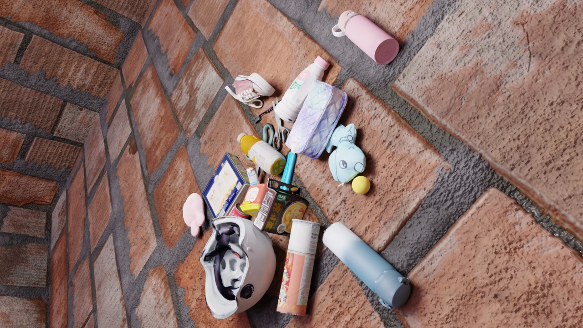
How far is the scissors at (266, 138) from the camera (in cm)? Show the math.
Edge pixels: (273, 129), (255, 168)
True span parallel to the image plane ~ 13.3 cm
Span in the image = sqrt((273 - 255)**2 + (168 - 129)**2) = 43 px
Focal length ~ 420 px
Depth = focal length * true span / span in the image = 420 * 13.3 / 43 = 129.9 cm
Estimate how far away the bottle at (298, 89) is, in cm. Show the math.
Edge pixels: (323, 59), (281, 118)
True span parallel to the image plane ~ 20.3 cm
Span in the image = sqrt((323 - 281)**2 + (118 - 59)**2) = 72 px
Depth = focal length * true span / span in the image = 420 * 20.3 / 72 = 118.4 cm
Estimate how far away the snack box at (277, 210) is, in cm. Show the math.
Edge pixels: (291, 184), (274, 233)
True span parallel to the image plane ~ 13.2 cm
Span in the image = sqrt((291 - 274)**2 + (233 - 184)**2) = 52 px
Depth = focal length * true span / span in the image = 420 * 13.2 / 52 = 106.6 cm
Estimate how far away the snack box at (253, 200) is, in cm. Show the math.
Edge pixels: (262, 183), (249, 215)
True span parallel to the image plane ~ 9.7 cm
Span in the image = sqrt((262 - 249)**2 + (215 - 183)**2) = 35 px
Depth = focal length * true span / span in the image = 420 * 9.7 / 35 = 116.4 cm
